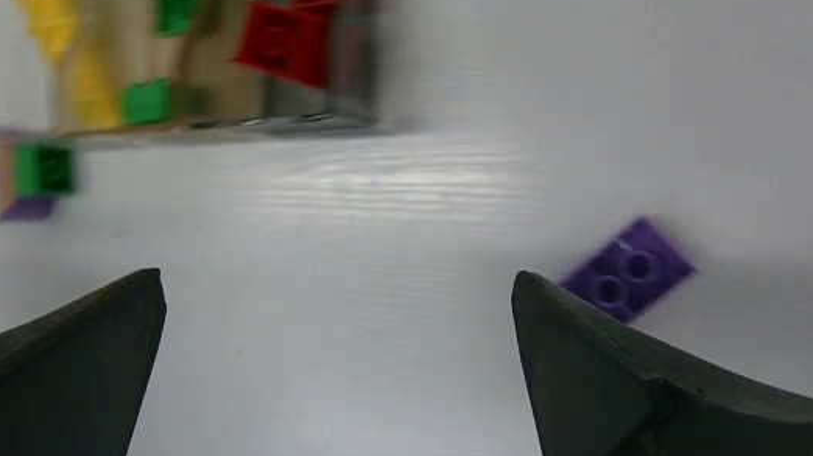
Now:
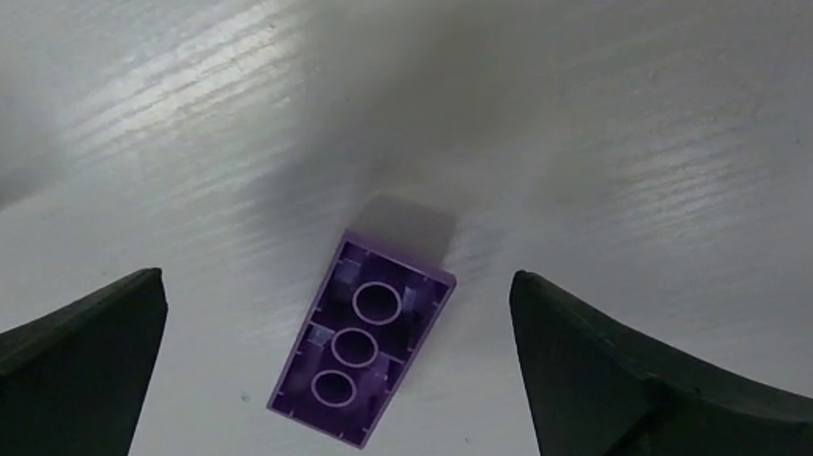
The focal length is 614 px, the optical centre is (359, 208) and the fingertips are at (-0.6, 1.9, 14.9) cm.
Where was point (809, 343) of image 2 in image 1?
out of view
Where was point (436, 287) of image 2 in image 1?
[675, 271]
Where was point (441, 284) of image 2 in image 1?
[679, 270]
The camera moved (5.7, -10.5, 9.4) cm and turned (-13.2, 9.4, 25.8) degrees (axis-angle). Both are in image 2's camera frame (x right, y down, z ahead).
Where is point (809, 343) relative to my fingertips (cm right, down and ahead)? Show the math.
In image 1: out of view, so can't triangulate
Depth by eye ≈ 17.1 cm
Right of the camera ≈ 12.7 cm
Down from the camera ≈ 3.8 cm
Offset = (right, down, depth) - fingertips = (12.7, 3.8, 17.1) - (-0.6, 1.9, 14.9) = (13.3, 1.9, 2.2) cm
Between the fingers? no
